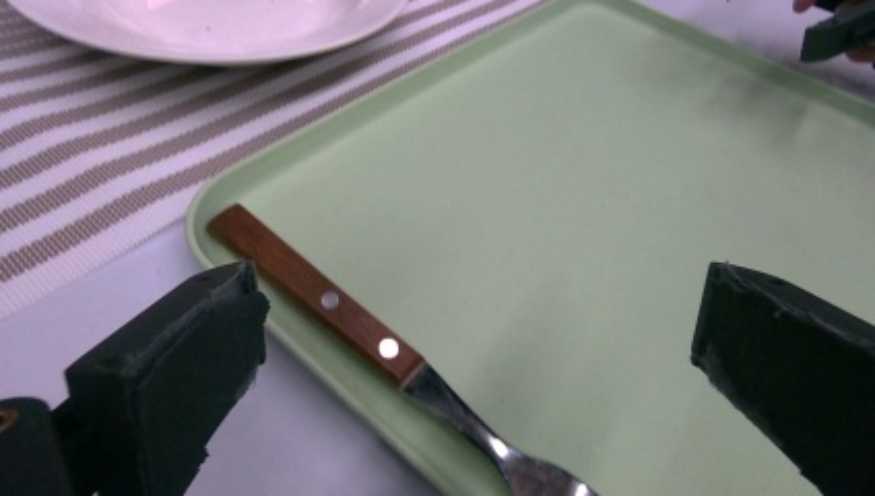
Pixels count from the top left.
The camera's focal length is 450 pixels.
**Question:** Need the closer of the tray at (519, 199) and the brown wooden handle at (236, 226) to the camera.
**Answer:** brown wooden handle

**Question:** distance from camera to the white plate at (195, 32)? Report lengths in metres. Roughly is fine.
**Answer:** 0.26

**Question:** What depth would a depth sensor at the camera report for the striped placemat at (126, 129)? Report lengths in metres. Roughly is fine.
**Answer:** 0.21

